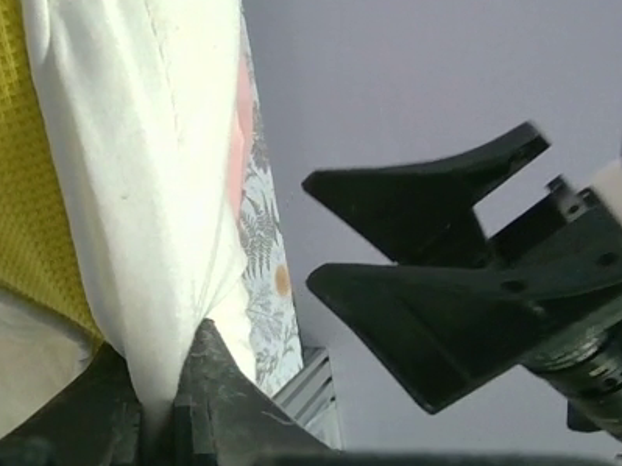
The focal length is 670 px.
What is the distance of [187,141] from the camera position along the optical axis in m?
0.107

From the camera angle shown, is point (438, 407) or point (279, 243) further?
point (279, 243)

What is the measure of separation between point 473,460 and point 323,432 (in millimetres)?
939

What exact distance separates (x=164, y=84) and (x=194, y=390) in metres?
0.046

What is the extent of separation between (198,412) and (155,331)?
0.018m

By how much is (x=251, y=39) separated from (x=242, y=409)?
34.09 inches

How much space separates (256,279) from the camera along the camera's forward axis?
0.797 m

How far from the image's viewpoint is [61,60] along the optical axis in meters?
0.088

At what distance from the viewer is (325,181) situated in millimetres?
363

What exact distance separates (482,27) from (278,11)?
0.823ft

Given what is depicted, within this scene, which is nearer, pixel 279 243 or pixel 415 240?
pixel 415 240

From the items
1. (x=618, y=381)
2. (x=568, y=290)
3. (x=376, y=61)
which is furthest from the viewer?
(x=376, y=61)

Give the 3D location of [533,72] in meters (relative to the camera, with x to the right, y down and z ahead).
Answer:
(0.243, -0.180, 0.813)

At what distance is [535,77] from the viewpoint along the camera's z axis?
0.814m

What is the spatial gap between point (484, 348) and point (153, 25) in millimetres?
223

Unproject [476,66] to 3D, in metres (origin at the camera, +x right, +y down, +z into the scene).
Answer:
(0.185, -0.193, 0.830)

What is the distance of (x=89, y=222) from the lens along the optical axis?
94mm

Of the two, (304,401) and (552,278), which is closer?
(552,278)

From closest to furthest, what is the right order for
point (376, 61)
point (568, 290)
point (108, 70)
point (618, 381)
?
point (108, 70), point (568, 290), point (618, 381), point (376, 61)

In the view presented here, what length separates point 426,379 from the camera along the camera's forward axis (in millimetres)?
297

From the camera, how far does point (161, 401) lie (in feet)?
0.322

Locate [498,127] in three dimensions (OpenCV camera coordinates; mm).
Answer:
(211, -123, 836)

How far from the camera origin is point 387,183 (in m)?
0.365
